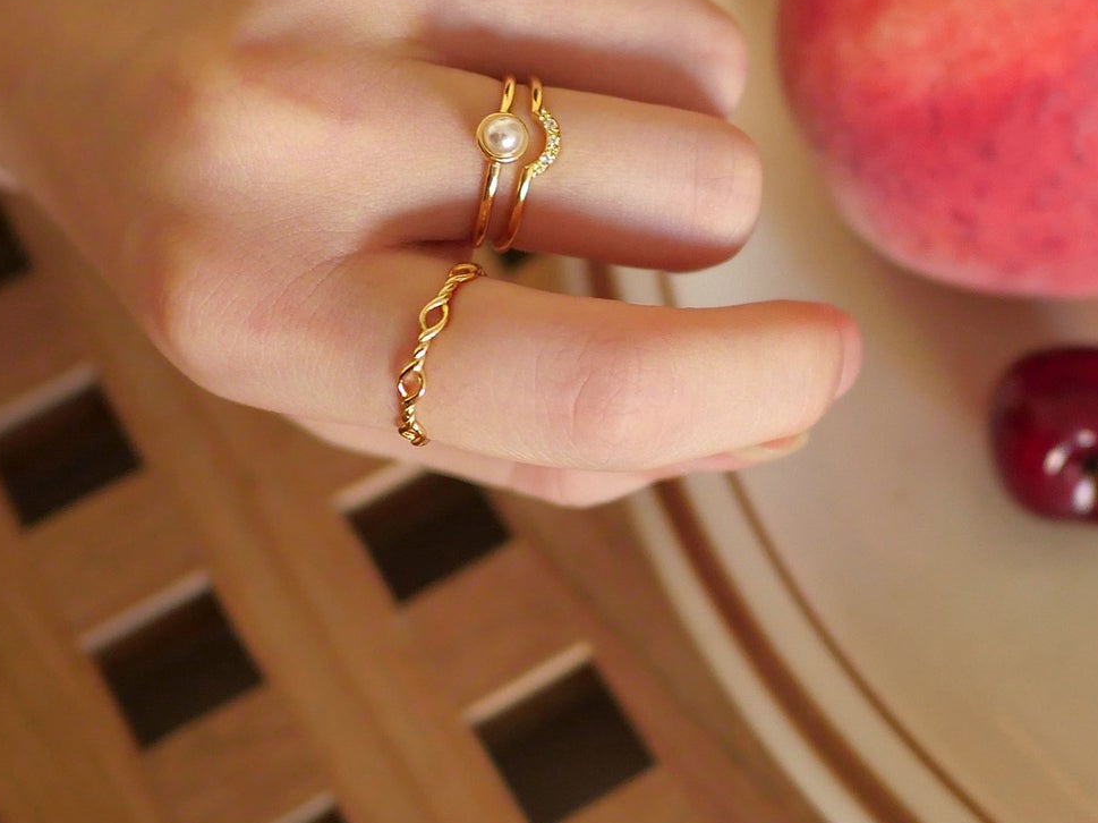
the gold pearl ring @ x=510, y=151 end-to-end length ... 19 mm.
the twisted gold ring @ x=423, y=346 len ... 19 mm.
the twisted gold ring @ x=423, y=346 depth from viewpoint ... 228 mm.
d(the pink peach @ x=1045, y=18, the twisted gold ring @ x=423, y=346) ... 88 mm.
